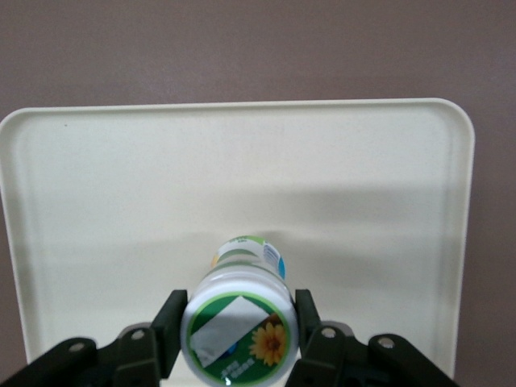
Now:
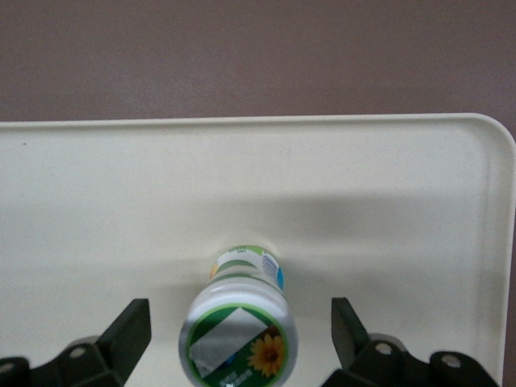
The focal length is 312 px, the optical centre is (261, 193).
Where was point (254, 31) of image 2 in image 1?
[253, 28]
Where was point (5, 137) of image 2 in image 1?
[50, 119]
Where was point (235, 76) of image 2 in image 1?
[237, 67]
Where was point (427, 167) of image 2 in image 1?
[399, 144]
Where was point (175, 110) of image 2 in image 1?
[188, 96]
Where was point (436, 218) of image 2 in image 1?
[406, 188]
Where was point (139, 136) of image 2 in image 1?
[159, 118]
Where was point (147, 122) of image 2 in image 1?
[165, 107]
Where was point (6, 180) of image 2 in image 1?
[51, 154]
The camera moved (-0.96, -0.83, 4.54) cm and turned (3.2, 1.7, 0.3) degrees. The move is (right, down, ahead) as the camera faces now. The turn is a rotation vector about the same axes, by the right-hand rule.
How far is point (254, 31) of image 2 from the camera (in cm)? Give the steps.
In image 1: (253, 28)
Lens distortion: small
With the camera's turn undone = (253, 28) rotated by (-3.2, -1.7, -0.3) degrees = (243, 50)
Shift in y = 50 - 31 = 19 px
Pixels from centre = 50 - 193 = -143 px
Depth = (focal length * move down - pixels from centre * move ahead) / shift = (312 * (-0.83) - (-143) * 4.54) / 19 = (-258.96 - (-649.22)) / 19 = 390.26 / 19 = 20.5 cm
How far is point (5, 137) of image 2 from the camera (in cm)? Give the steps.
In image 1: (50, 119)
Lens distortion: small
With the camera's turn undone = (50, 119) rotated by (-3.2, -1.7, -0.3) degrees = (38, 137)
Shift in x = 38 - 5 = 33 px
Pixels from centre = 38 - 261 = -223 px
Depth = (focal length * move right - pixels from centre * move ahead) / shift = (312 * (-0.96) - (-223) * 4.54) / 33 = (-299.52 - (-1012.42)) / 33 = 712.9 / 33 = 21.6 cm
